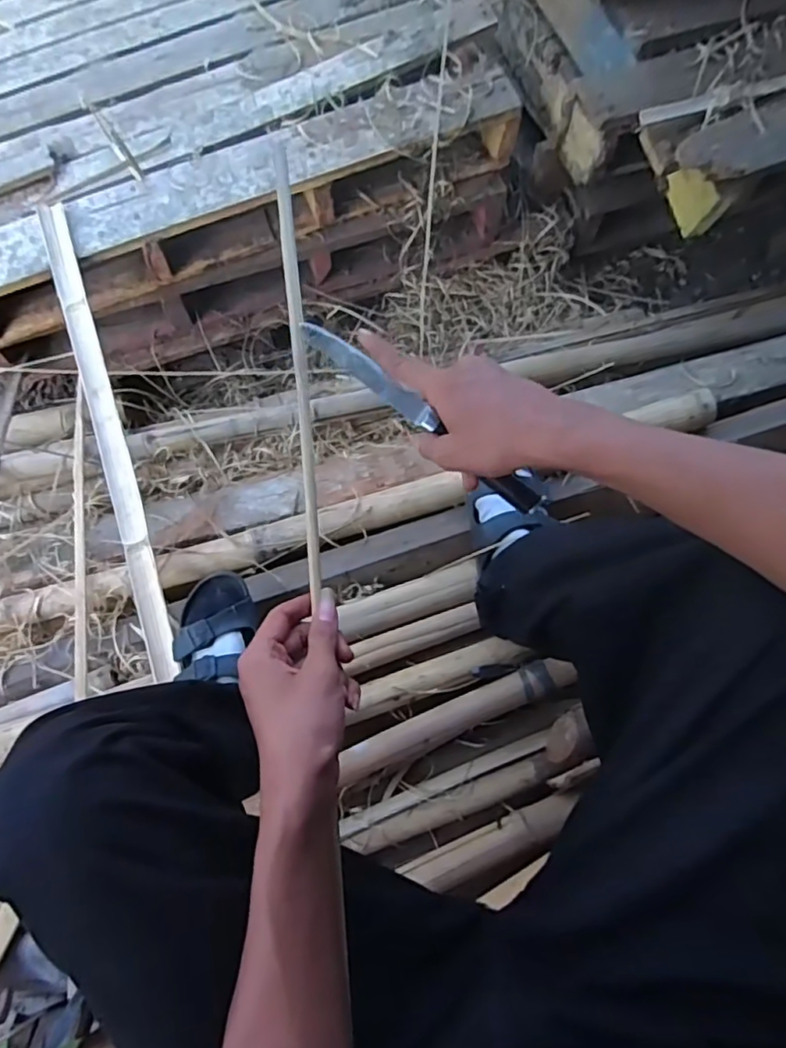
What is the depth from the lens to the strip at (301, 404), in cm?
46.1
